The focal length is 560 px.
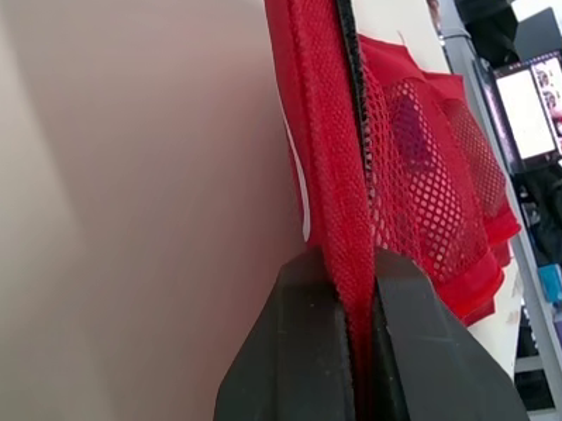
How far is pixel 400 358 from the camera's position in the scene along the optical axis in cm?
6.3

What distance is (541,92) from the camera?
1.365m

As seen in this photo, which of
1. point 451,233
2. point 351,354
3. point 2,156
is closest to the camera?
point 351,354

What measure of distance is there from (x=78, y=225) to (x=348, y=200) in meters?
0.052

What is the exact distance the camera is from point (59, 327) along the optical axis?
3.52 inches

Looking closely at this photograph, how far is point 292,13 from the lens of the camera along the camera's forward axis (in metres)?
0.079

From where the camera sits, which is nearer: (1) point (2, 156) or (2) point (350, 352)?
(2) point (350, 352)

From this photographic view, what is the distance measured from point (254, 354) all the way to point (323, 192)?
0.074 ft

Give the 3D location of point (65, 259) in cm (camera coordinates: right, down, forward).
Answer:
(-3.7, 0.8, 9.5)

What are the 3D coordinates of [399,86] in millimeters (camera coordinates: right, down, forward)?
(43, -45, 201)

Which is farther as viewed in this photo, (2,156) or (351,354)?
(2,156)

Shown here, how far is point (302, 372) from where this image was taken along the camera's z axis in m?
0.062

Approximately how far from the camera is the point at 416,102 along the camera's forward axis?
0.651 ft

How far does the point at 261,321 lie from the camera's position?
0.070 meters

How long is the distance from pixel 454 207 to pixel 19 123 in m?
0.140

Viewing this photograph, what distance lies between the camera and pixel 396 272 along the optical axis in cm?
7.4

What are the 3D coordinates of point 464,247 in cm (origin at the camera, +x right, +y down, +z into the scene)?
(6.3, 1.3, 19.1)

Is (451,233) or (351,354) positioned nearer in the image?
(351,354)

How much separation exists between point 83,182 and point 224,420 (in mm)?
60

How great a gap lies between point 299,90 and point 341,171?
0.013 m

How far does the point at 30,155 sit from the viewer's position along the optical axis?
0.097 m

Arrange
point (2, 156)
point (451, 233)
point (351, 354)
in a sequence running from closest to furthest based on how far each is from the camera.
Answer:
point (351, 354) < point (2, 156) < point (451, 233)
